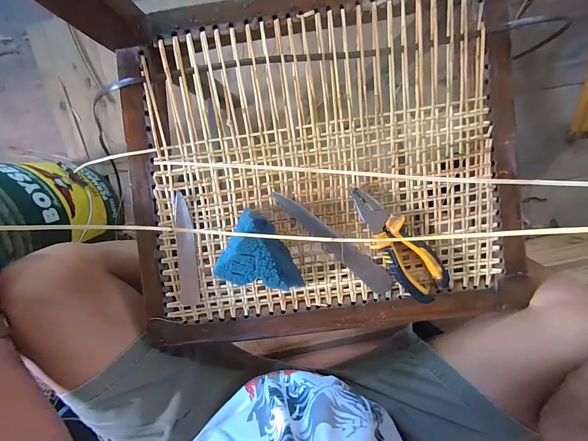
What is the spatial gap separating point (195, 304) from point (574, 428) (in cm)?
40.8

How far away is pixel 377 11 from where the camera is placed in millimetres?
299

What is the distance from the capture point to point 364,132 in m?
0.32

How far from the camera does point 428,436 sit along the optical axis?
0.36 meters

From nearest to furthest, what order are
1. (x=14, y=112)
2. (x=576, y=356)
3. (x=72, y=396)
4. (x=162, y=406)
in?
(x=576, y=356) < (x=72, y=396) < (x=162, y=406) < (x=14, y=112)

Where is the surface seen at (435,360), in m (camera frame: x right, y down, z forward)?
(0.196, 0.193, 0.384)

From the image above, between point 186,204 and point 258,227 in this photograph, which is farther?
point 186,204

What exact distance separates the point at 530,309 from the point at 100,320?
21.21 inches

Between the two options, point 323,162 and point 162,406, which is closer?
point 323,162

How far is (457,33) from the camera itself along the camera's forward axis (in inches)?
11.85

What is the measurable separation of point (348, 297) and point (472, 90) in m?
0.28

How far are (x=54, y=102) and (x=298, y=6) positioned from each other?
750 mm

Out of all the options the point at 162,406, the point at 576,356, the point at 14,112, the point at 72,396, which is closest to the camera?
the point at 576,356

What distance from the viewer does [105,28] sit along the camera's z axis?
0.917ft

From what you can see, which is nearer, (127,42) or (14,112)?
(127,42)

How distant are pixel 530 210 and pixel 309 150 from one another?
2.545ft

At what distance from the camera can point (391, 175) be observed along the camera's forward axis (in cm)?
32.7

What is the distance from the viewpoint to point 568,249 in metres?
0.66

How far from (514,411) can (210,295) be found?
1.280 feet

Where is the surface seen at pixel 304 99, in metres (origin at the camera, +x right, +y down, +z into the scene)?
(0.012, -0.137, 0.313)

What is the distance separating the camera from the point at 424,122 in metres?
0.32

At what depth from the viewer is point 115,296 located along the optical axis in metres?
0.36

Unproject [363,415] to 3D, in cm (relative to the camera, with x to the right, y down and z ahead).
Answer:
(7.9, 22.3, 31.6)
